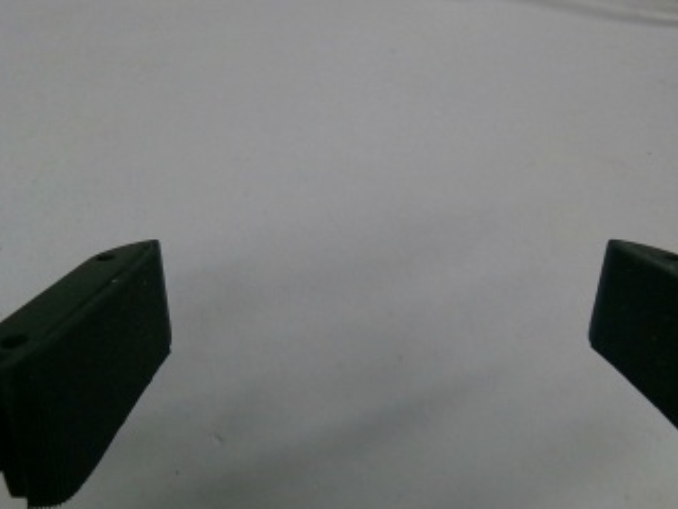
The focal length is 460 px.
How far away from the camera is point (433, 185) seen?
0.562 ft

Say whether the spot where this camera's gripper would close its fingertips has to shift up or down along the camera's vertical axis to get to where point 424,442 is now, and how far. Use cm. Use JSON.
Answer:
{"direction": "down", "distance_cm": 4.9}

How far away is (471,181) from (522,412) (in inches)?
3.36

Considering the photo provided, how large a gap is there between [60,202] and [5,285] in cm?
3.1

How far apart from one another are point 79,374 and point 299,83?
15.3 centimetres

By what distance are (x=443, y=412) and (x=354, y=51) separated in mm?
156

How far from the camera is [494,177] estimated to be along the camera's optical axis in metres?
0.177

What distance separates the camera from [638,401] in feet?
0.451

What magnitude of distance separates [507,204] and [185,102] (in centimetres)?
12.9

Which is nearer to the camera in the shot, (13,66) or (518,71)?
(13,66)

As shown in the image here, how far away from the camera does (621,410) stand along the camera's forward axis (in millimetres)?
136

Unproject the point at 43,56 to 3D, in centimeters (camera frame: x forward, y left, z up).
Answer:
(18.4, 11.7, 7.9)

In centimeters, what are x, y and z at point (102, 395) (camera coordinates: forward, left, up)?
(7.5, 3.8, -2.3)

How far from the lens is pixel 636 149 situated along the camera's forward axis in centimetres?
19.3

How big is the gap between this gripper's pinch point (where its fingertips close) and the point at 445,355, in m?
0.044

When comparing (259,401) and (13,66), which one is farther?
(13,66)

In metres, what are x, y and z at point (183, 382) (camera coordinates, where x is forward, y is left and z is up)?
(0.125, 0.042, -0.035)

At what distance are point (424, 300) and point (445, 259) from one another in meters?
0.018

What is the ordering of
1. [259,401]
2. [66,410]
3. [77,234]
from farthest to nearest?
[77,234] > [259,401] > [66,410]

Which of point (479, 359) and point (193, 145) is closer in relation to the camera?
point (479, 359)

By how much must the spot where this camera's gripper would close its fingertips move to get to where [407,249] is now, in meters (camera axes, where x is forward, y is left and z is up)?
(0.045, -0.011, 0.004)

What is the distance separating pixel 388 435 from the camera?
0.124 metres

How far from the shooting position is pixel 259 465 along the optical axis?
0.383 feet

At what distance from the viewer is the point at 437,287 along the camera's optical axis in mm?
150

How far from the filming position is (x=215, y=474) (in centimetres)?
11.5

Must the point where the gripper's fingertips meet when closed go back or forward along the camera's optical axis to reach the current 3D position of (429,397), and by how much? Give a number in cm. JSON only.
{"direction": "forward", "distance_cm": 2.0}

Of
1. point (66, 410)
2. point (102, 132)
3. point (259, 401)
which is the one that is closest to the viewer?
point (66, 410)
